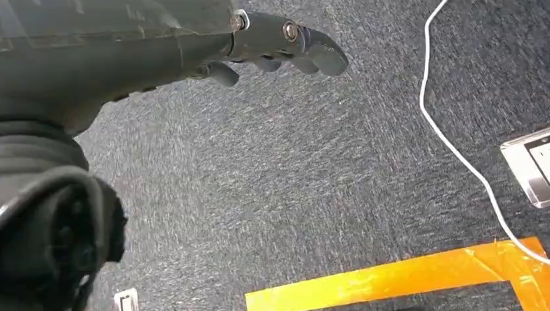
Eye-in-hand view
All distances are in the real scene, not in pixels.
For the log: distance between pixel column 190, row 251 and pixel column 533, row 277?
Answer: 84.2 centimetres
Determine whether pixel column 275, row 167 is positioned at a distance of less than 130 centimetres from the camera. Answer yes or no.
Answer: Yes
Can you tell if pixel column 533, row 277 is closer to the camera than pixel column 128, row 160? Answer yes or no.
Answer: Yes
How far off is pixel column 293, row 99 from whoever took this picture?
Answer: 77.9 centimetres
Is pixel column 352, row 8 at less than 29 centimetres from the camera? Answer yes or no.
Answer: No
